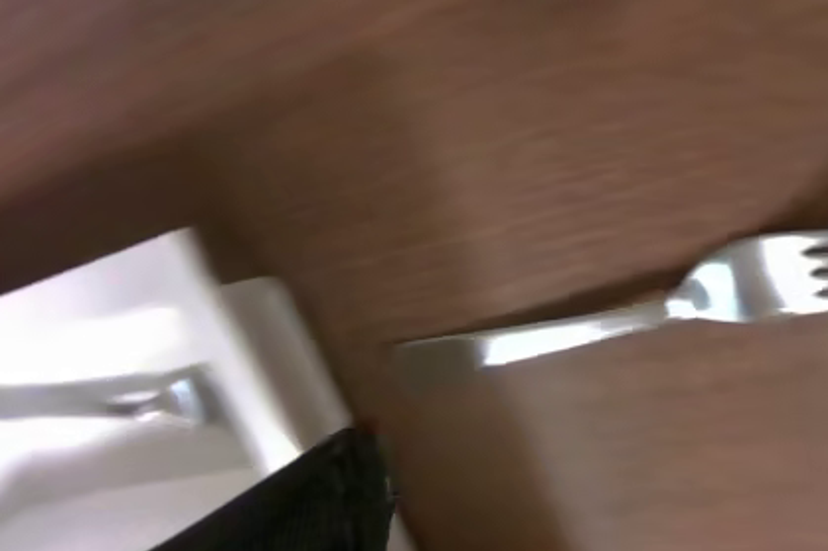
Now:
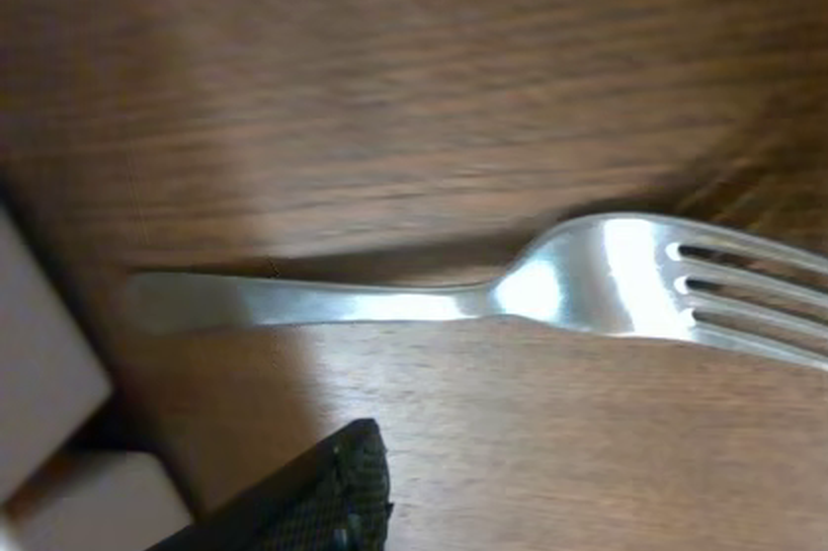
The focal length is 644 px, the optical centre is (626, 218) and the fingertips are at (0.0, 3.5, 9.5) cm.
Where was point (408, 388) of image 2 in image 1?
[606, 394]
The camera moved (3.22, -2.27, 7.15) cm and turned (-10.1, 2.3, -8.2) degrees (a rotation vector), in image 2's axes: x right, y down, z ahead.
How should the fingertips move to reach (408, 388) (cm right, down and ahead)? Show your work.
Match in image 1: (606, 394)
Lens distortion: small
Without the rotation = (606, 394) rotated by (10.1, -2.3, 8.2) degrees = (565, 271)
Parallax in x = 565 - 408 = 157 px
Pixels from centre = 565 - 626 = -61 px
Depth = (focal length * move right - pixels from centre * move ahead) / parallax = (644 * 3.22 - (-61) * 7.15) / 157 = (2073.68 - (-436.15)) / 157 = 2509.83 / 157 = 16.0 cm
Right of the camera = (x - centre x) * depth / focal length = (408 - 626) * 16.0 / 644 = -5.4 cm
Down from the camera = (y - centre y) * depth / focal length = (388 - 218) * 16.0 / 644 = 4.2 cm
Offset = (right, down, depth) - fingertips = (-5.4, 4.2, 16.0) - (0.0, 3.5, 9.5) = (-5.4, 0.7, 6.5) cm
Would the fingertips close on that exact spot? no
